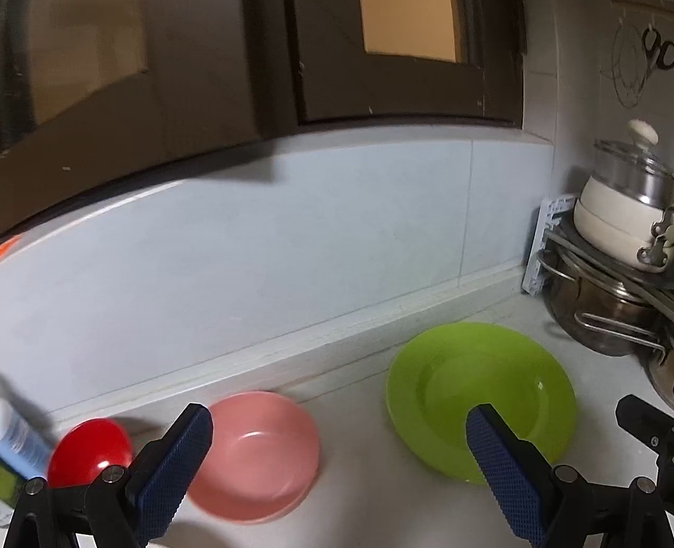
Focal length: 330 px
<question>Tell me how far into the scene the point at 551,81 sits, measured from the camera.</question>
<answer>Roughly 33 cm</answer>
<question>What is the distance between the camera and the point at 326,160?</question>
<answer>Roughly 27 cm</answer>
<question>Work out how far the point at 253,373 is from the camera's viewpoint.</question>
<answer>Roughly 32 cm</answer>
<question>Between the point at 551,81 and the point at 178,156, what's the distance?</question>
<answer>Roughly 49 cm</answer>
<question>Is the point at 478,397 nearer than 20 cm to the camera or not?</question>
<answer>No</answer>
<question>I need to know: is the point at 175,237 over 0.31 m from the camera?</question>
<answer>No</answer>
